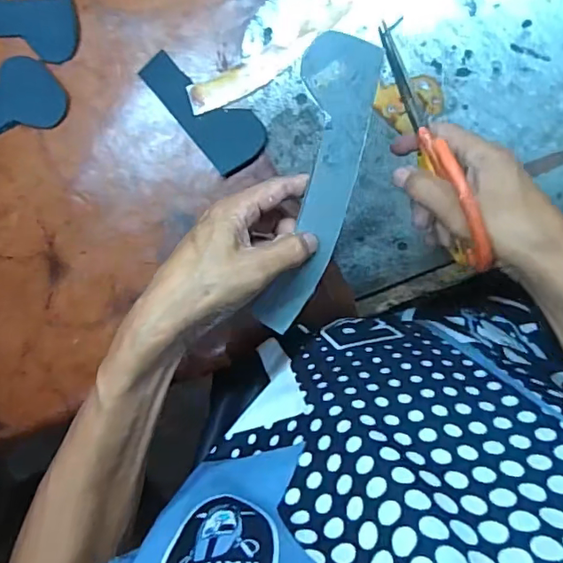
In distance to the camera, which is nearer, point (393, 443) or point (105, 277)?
point (393, 443)

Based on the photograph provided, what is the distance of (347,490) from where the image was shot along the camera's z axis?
0.906 feet

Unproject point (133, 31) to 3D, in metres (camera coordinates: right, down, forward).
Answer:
(-0.136, -0.230, 0.448)

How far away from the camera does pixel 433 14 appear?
44.7cm

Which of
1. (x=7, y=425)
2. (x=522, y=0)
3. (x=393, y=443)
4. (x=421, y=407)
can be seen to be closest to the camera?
(x=393, y=443)

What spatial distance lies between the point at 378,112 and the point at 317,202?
0.514 feet

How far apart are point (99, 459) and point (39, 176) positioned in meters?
0.294

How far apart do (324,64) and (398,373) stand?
0.207 meters

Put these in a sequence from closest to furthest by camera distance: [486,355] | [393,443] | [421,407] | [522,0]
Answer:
1. [393,443]
2. [421,407]
3. [486,355]
4. [522,0]

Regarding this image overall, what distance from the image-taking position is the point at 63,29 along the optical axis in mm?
446

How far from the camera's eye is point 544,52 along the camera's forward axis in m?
0.445

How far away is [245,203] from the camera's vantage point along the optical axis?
0.330 meters

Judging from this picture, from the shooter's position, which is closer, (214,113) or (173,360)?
(173,360)

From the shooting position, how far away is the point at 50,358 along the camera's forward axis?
0.495m

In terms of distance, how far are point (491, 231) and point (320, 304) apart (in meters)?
0.179

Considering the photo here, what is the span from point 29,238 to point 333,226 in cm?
30.6

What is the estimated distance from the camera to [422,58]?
17.81 inches

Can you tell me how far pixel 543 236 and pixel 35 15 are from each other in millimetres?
459

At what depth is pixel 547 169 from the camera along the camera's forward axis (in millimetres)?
458

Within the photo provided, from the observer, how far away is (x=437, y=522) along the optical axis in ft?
0.792

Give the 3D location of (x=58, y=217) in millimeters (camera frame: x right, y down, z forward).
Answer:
(-217, -62, 483)

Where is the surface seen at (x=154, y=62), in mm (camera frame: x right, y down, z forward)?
(-116, -201, 452)

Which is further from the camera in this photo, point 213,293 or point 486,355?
point 486,355
